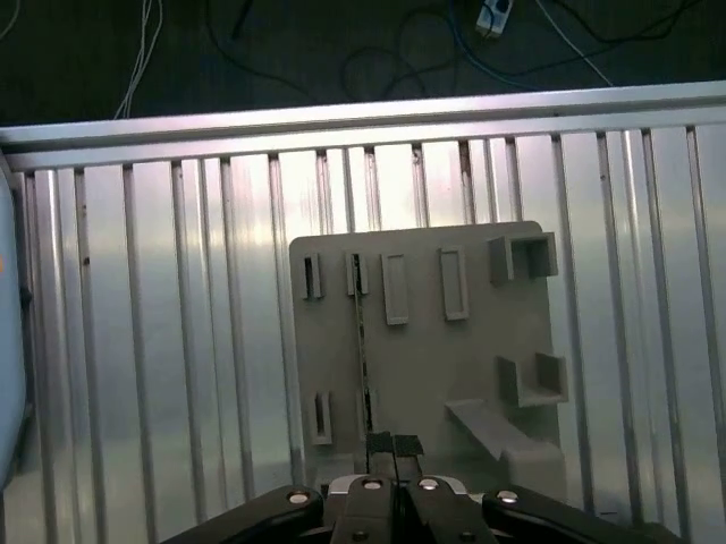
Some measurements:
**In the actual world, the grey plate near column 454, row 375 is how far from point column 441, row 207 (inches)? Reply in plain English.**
Close to 5.4 inches.

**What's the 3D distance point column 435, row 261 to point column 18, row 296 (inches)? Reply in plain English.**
Around 12.6 inches, point to point.

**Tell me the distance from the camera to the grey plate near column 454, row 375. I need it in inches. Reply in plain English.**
Maybe 14.2 inches.

